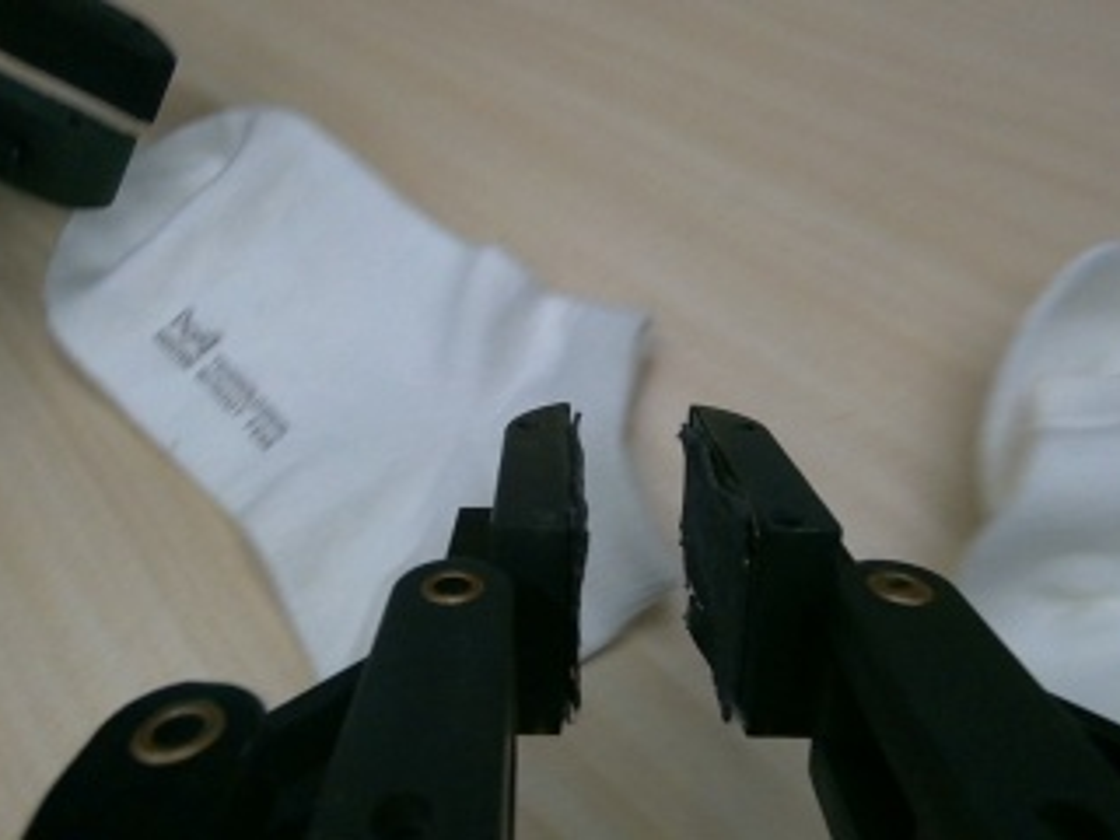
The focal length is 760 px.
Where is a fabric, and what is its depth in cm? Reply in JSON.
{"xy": [323, 344], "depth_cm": 17.0}
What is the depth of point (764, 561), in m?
0.07
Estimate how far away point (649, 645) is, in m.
0.12
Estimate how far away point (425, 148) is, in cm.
20.2
